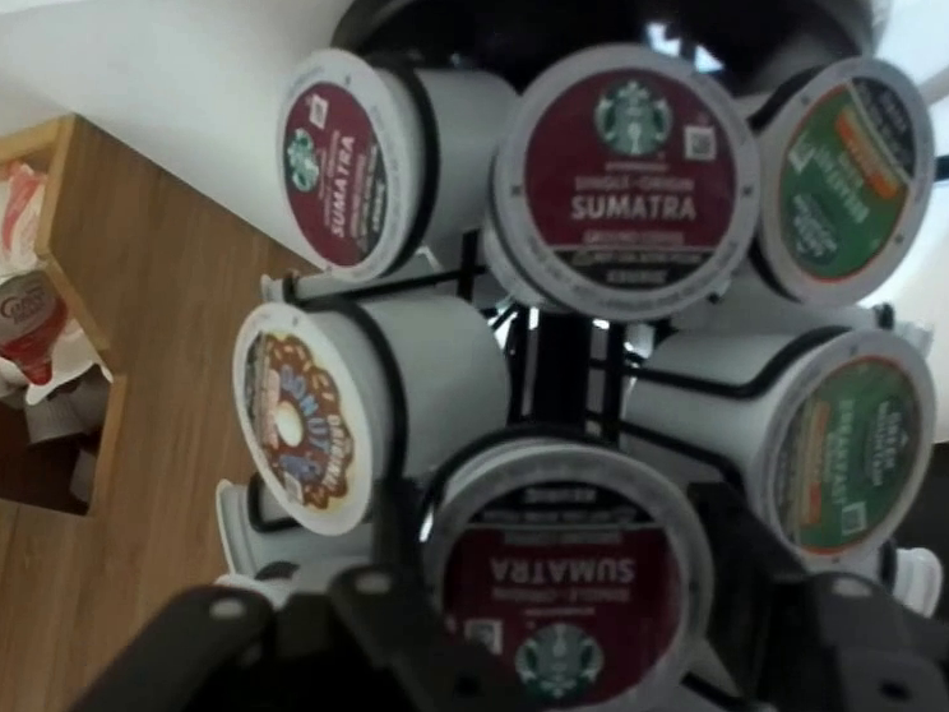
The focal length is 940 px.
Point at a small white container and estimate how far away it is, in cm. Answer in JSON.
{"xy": [357, 142], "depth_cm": 18.0}
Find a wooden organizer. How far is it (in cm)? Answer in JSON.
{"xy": [153, 257], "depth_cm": 34.9}
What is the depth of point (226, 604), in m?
0.116
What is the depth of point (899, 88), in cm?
19.8
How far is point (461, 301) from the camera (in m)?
0.184
